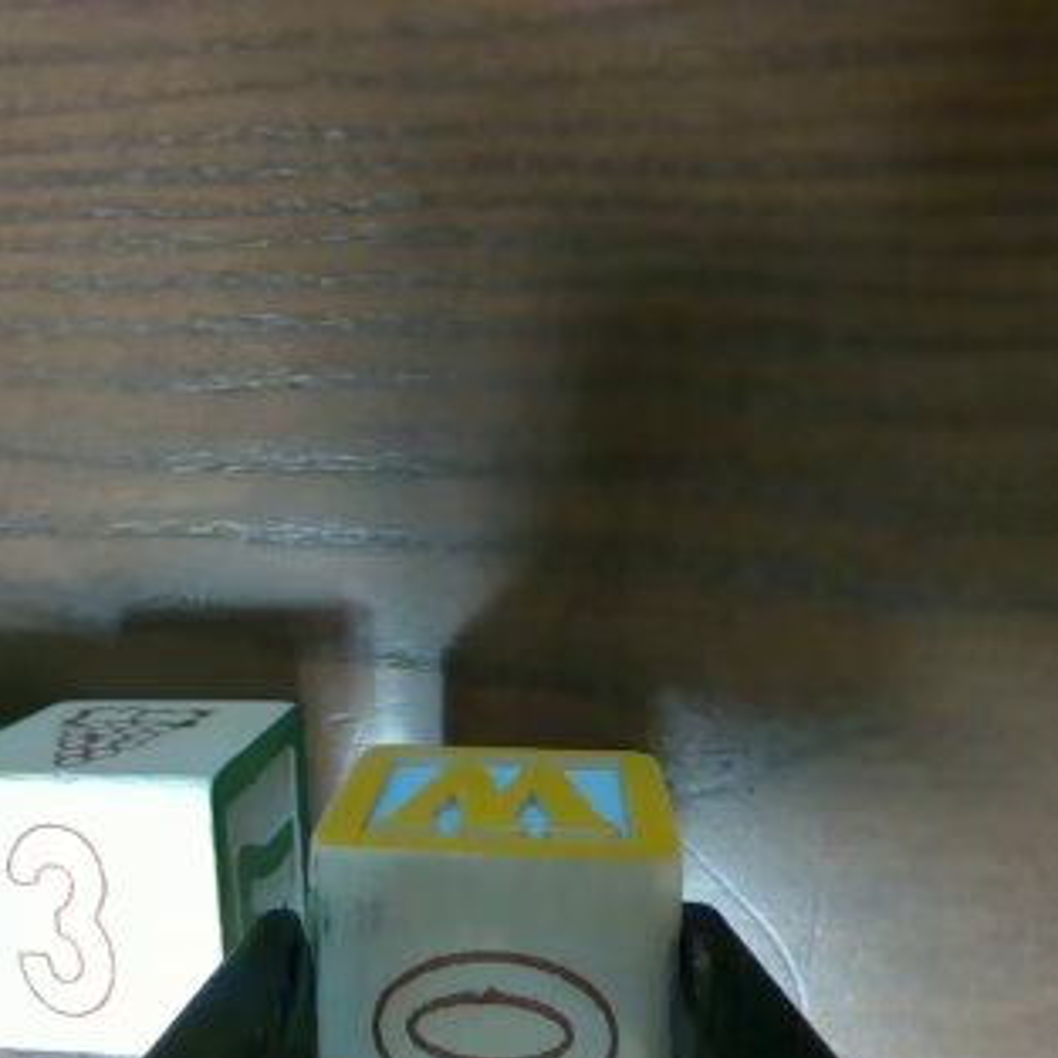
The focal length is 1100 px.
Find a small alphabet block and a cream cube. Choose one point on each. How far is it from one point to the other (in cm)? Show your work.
Small alphabet block: at (495, 850), depth ≈ 8.6 cm
Cream cube: at (113, 823), depth ≈ 10.3 cm
Gap across the image ≈ 3.6 cm
Depth gap = 10.3 − 8.6 = 1.7 cm
Total distance = √(gap across the image² + depth gap²) = √(3.6² + 1.7²) = 4.0 cm
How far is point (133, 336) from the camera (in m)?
0.13
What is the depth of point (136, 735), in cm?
11.7
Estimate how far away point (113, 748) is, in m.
0.11
